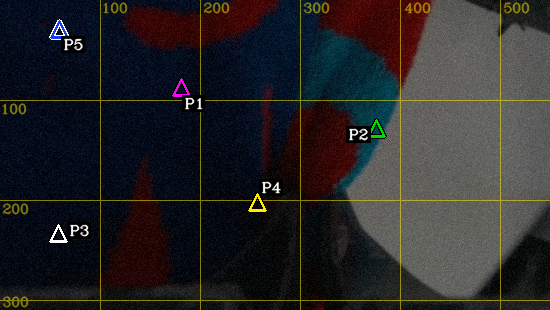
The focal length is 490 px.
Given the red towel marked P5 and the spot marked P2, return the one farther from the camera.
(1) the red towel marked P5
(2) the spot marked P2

2

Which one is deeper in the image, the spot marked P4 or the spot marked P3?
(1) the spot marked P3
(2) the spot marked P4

2

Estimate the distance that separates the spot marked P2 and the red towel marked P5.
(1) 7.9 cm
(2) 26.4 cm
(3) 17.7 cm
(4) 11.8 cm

1

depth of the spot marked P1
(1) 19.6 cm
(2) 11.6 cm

2

